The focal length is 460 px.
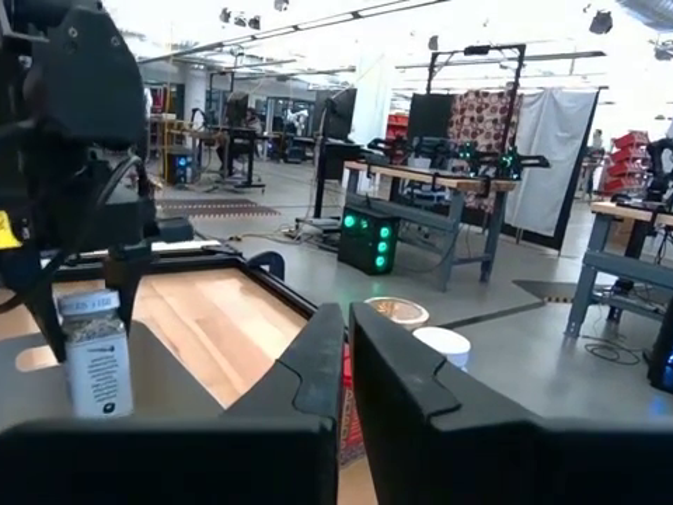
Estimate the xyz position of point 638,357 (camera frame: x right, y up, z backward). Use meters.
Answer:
(1.852, -0.645, -2.972)

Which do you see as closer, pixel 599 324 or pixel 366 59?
pixel 599 324

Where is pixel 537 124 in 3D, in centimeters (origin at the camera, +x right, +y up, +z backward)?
(217.9, 139.9, -517.4)

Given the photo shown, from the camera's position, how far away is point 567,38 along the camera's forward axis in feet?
18.19

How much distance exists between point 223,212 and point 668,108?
16.864 ft

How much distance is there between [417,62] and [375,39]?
617mm

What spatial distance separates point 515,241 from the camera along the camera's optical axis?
5.86 meters

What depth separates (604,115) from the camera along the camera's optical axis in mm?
5618

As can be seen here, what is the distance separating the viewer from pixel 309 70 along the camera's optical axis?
5.95 meters

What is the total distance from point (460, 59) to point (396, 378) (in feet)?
18.94

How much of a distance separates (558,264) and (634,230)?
2.42 m

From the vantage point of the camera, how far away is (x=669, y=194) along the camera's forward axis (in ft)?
9.04

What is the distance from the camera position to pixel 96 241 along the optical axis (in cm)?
28.3

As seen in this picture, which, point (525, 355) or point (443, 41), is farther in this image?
point (443, 41)

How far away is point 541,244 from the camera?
18.050 feet

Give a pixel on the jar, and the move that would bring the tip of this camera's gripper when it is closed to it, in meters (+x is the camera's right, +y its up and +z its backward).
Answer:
[101, 373], offset (-0.174, -0.071, -0.213)

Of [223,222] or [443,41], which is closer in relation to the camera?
[223,222]

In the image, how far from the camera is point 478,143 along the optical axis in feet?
13.45
